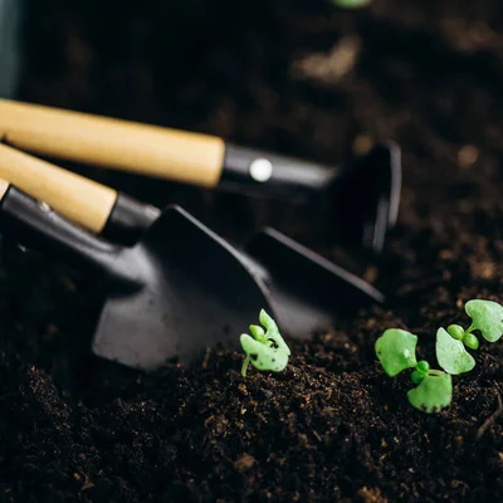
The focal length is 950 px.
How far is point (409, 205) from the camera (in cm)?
31.3
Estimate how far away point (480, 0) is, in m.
0.372
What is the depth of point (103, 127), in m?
0.268
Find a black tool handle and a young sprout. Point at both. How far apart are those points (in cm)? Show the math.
Black tool handle: pixel (272, 174), depth ~ 28.4 cm
Young sprout: pixel (421, 375), depth ~ 23.3 cm
Offset across the image ~ 6.8 cm
Depth offset = 28.4 - 23.3 = 5.1 cm
Distance = sqrt(offset across the image**2 + depth offset**2) = sqrt(6.8**2 + 5.1**2) = 8.5 cm
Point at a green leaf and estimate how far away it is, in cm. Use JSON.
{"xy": [265, 346], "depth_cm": 22.8}
